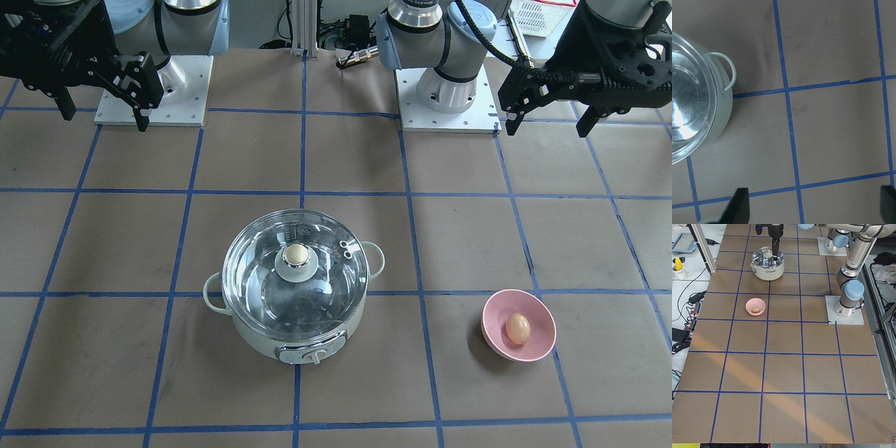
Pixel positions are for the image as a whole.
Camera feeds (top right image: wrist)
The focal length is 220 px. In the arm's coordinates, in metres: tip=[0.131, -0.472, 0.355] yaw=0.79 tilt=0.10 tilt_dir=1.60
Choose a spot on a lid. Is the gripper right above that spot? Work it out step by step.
Lid: at (679, 102)
Going straight down, the gripper lands at: (791, 133)
Error right in the image ≈ -0.237 m
Error up in the image ≈ 0.075 m
Image right, in the arm's axes = (cos(yaw), sin(yaw)) = (cos(0.79), sin(0.79)) = (0.704, 0.710)
Image up, in the arm's axes = (-sin(yaw), cos(yaw)) = (-0.710, 0.704)
Move = error right * image right + error up * image up = -0.237 * (0.704, 0.710) + 0.075 * (-0.710, 0.704) = (-0.220, -0.115) m
Goal = tip + move = (0.131, -0.472) + (-0.220, -0.115) = (-0.089, -0.587) m
Distance to move = sqrt((-0.220)^2 + (-0.115)^2) = 0.248 m
Lined up (within 0.02 m)? 0.248 >= 0.02, so no
